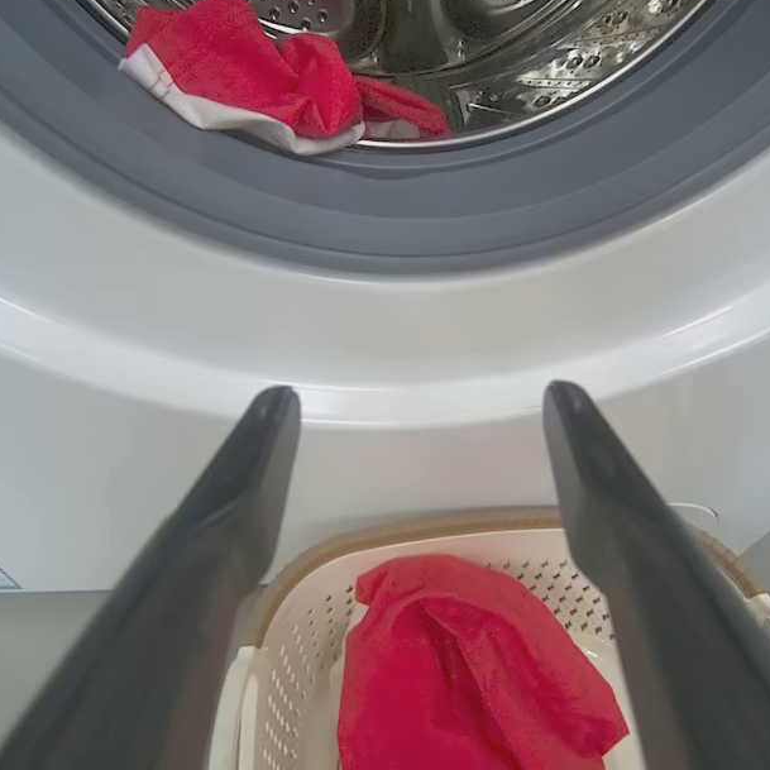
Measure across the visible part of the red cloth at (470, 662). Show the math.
True size ≈ 13.2 cm
Opposite edges: (345, 662), (588, 662)
Apparent size = 588 - 345 = 243 px
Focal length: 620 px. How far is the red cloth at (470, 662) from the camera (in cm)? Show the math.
Depth = focal length · true size / apparent size = 620 · 13.2 / 243 = 33.7 cm
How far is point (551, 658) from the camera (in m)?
0.32
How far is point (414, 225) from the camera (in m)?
0.24
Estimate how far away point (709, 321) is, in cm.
27.3
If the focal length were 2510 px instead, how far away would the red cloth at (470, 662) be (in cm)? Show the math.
Depth = focal length · true size / apparent size = 2510 · 13.2 / 243 = 136.3 cm
